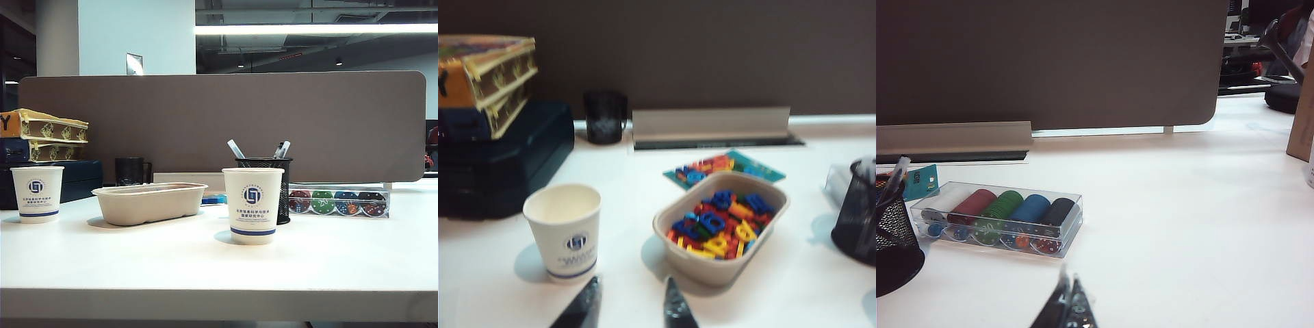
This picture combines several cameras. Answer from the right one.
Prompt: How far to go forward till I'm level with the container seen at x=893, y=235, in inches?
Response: Along the tool axis, the container seen at x=893, y=235 sits beyond the tool tip by 6.6 inches.

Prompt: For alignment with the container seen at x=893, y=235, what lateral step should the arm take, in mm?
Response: The lateral shift required before the jaws line up with the container seen at x=893, y=235 is 205 millimeters to the left.

